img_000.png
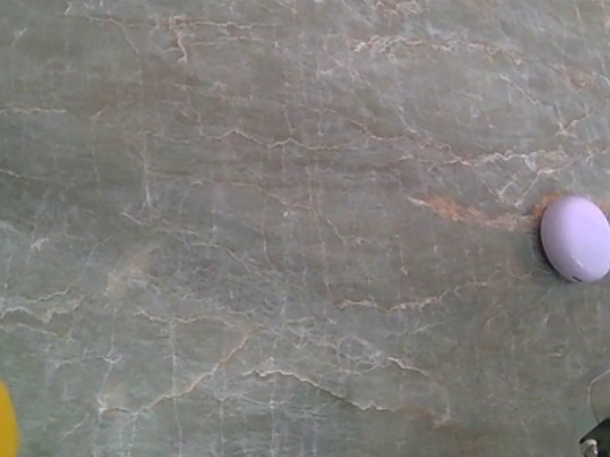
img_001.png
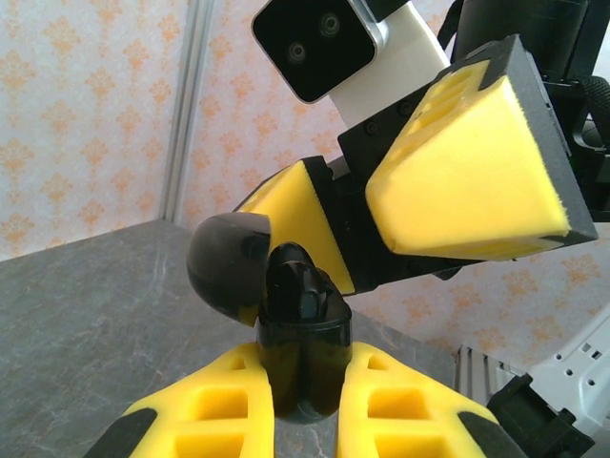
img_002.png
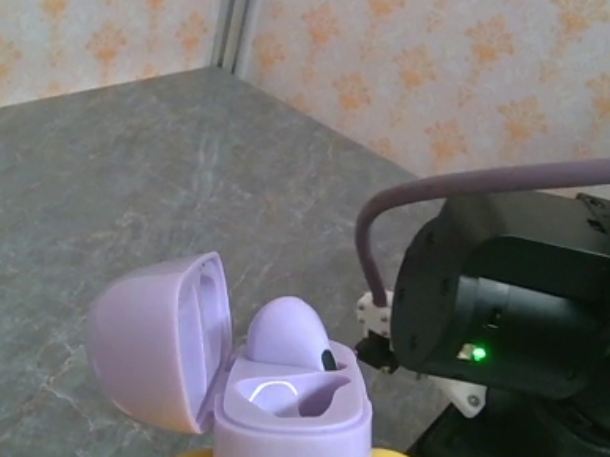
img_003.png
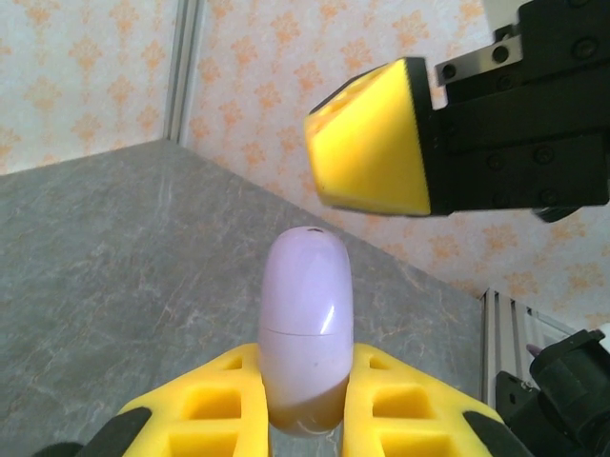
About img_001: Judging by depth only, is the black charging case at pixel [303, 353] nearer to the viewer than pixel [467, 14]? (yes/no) yes
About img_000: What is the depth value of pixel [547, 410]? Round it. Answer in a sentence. The scene depth at pixel [547, 410] is 32 centimeters.
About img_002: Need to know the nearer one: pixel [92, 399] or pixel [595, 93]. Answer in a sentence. Out of pixel [92, 399] and pixel [595, 93], closest to the camera is pixel [92, 399].
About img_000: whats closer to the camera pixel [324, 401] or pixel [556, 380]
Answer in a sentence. Between pixel [556, 380] and pixel [324, 401], the nearer to the camera turns out to be pixel [324, 401].
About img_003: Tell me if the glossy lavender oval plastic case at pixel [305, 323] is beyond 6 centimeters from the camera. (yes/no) yes
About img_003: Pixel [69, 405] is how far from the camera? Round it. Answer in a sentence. The camera sees pixel [69, 405] at a depth of 31 centimeters.
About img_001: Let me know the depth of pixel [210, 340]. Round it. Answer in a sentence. The image puts pixel [210, 340] at a depth of 55 centimeters.
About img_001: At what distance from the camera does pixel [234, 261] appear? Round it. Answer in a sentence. The distance from the camera to pixel [234, 261] is 7 centimeters.
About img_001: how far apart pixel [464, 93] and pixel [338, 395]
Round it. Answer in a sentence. The distance from pixel [464, 93] to pixel [338, 395] is 7 centimeters.
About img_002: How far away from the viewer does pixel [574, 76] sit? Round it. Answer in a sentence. Pixel [574, 76] appears at a camera distance of 66 centimeters.
